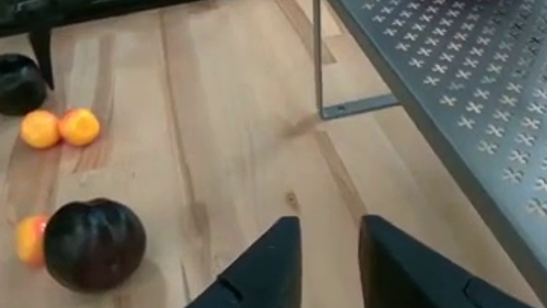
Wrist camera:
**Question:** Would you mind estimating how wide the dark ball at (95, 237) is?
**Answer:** 5.8 cm

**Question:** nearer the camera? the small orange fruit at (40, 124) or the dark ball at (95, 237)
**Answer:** the dark ball

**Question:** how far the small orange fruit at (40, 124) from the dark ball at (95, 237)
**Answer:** 18.2 cm

